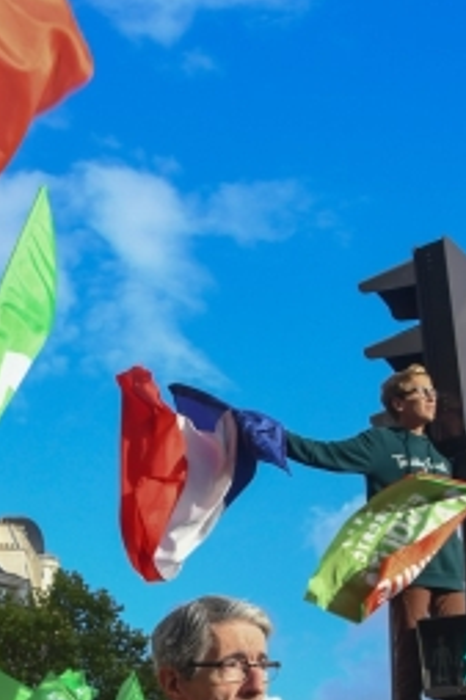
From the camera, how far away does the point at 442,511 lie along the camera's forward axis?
315 inches

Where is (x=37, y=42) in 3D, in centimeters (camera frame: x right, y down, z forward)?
(-61, -95, 534)

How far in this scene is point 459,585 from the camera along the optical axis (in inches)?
335

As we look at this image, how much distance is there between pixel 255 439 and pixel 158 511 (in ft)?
2.13

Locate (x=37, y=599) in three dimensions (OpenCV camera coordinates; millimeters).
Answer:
(-7235, 9231, 62169)

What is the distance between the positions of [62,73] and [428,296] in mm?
2935

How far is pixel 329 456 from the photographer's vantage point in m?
8.54

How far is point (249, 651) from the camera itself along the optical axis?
145 inches

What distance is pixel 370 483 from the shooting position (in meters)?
8.40

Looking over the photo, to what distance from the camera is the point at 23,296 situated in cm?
494

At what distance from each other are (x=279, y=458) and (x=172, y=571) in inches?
32.4

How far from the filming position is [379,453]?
27.1ft

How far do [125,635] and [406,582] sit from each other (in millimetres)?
50485

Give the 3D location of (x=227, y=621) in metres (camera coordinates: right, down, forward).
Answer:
(-0.01, 0.60, 3.72)

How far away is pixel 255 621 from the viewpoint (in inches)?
148

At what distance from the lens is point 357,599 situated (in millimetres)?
8262
